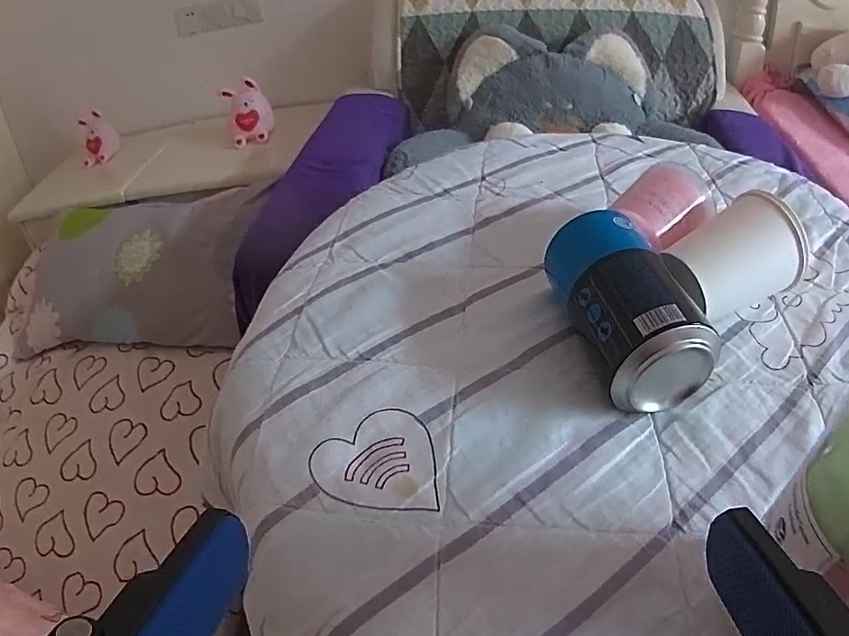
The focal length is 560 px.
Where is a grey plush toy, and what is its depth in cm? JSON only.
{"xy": [513, 87], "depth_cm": 93.7}
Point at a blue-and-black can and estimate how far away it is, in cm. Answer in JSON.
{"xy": [658, 348], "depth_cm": 25.5}
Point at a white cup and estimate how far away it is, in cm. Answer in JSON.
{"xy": [748, 254], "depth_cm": 31.2}
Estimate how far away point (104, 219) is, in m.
1.014
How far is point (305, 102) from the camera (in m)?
1.309
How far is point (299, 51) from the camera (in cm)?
120.9
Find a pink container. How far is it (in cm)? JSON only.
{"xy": [668, 201], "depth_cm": 34.9}
